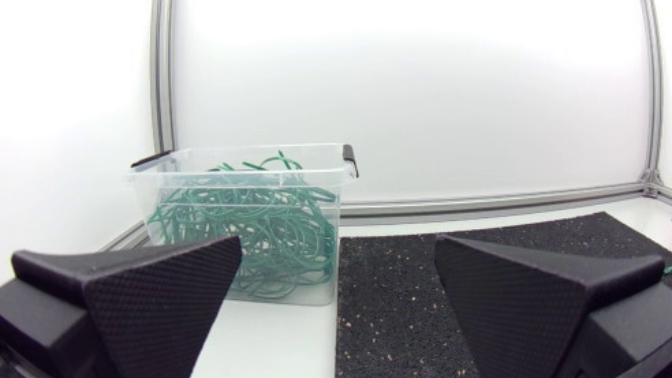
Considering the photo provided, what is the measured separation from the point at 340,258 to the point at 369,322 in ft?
0.50

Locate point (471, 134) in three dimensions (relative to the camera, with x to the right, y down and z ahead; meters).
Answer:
(0.289, -0.112, 0.607)

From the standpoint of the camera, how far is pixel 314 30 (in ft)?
1.82

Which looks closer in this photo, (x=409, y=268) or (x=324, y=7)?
(x=409, y=268)

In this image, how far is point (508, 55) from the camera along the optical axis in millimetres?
554

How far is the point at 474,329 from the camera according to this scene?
0.08 meters

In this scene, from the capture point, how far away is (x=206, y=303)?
8.3cm

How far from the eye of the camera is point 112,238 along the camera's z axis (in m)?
0.43

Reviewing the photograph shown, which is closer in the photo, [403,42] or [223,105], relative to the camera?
[403,42]

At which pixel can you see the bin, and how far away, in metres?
(247, 217), 0.324 metres

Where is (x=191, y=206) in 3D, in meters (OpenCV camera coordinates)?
(-0.162, 0.023, 0.324)

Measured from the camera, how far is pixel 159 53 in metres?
0.53

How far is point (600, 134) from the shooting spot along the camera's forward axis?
1.941 ft

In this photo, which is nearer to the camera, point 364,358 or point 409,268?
point 364,358

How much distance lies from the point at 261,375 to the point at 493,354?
0.833 feet

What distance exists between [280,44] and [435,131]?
36.3cm

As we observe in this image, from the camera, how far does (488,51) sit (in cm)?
55.4

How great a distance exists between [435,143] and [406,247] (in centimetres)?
24.8
